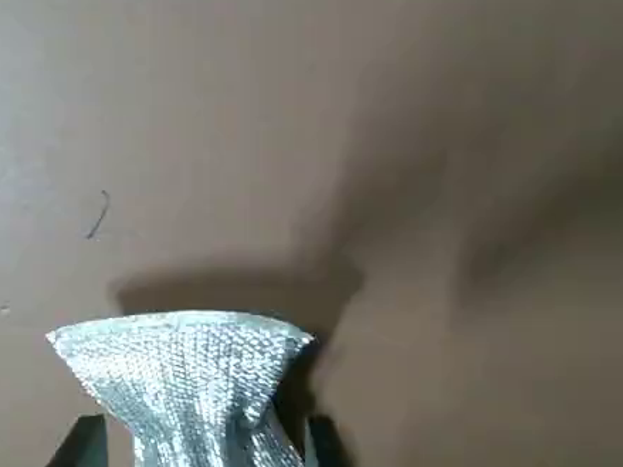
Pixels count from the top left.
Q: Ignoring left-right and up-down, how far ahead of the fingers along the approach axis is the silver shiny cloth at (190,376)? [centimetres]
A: ~3.6 centimetres
